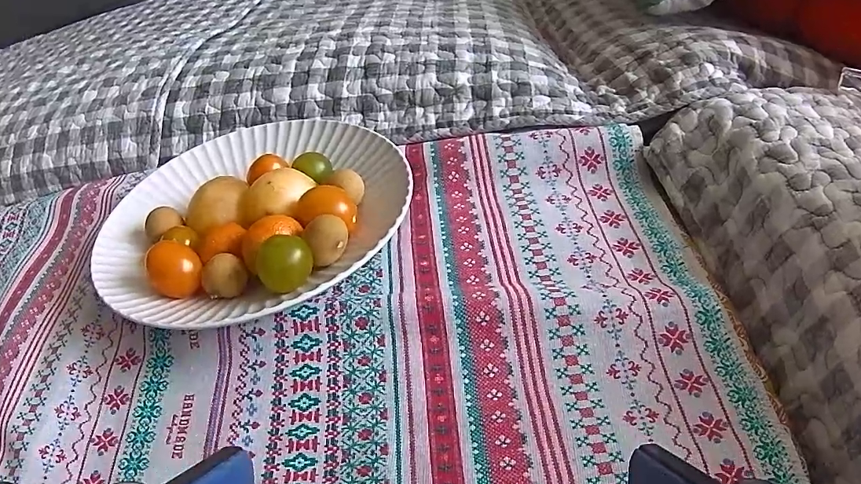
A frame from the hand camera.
[INFO] the green tomato @ (286, 261) ↔ the plate @ (120, 247) distance: 14.6 centimetres
[INFO] the green tomato @ (286, 261) - width: 3.0 centimetres
[INFO] the plate @ (120, 247) depth value: 34.6 centimetres
[INFO] the green tomato @ (286, 261) distance to camera: 29.0 centimetres
